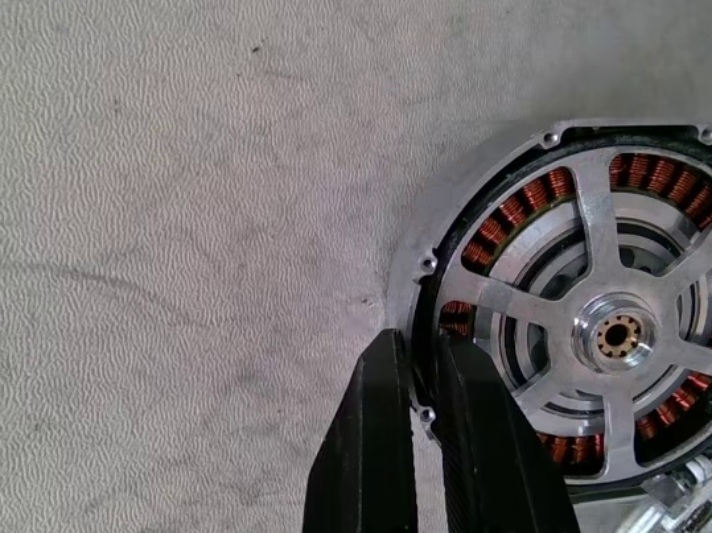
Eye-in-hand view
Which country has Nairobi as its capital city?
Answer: Kenya
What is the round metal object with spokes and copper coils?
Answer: An electric motor
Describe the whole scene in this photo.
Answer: A round, silver-colored motor with a spoked frame and copper coils sits at the right, partly cut off by the edge of the photo. Two black gripper fingers reach up from the bottom to its left side, and some clear and metallic parts are visible in the lower right corner. The rest of the view is a pale gray, textured surface with a few dark specks and smudges.
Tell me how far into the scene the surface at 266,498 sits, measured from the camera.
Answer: approximately 13.3 centimeters
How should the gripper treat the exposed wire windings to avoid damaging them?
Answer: Avoid touching or scraping them
